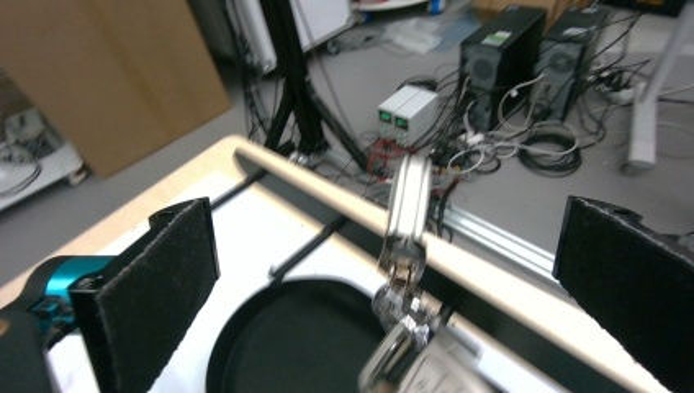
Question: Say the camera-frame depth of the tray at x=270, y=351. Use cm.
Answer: About 31.9 centimeters.

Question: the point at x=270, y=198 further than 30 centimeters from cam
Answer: Yes.

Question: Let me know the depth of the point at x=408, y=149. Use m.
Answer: About 1.470 meters.

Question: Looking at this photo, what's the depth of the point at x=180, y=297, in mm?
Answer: About 75 millimeters.

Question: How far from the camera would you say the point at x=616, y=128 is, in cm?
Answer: About 131.7 centimeters.

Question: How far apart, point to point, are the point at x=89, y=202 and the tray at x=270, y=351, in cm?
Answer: About 157.7 centimeters.

